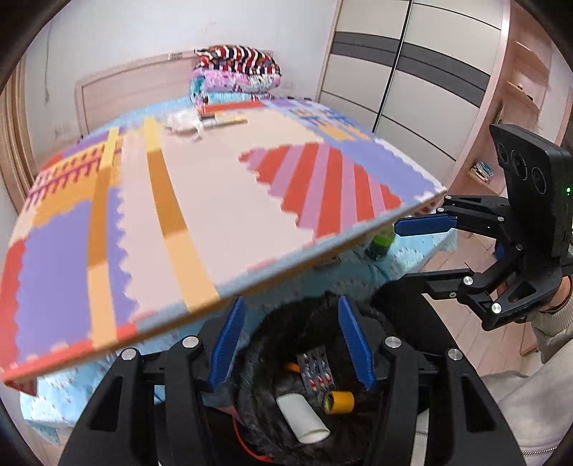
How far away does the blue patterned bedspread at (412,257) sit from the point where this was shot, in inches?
I'd say 24 in.

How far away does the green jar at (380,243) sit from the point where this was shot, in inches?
I'd say 21 in.

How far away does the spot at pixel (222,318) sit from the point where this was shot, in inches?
I'd say 4 in.

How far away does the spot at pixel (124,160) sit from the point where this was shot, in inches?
I'd say 10 in.

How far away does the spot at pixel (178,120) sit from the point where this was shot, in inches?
I'd say 12 in.

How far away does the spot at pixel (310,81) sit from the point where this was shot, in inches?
I'd say 75 in.

